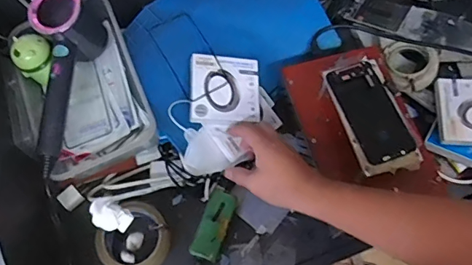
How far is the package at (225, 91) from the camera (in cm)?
68.9
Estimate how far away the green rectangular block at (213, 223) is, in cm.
66.1
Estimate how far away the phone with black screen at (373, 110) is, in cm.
61.1
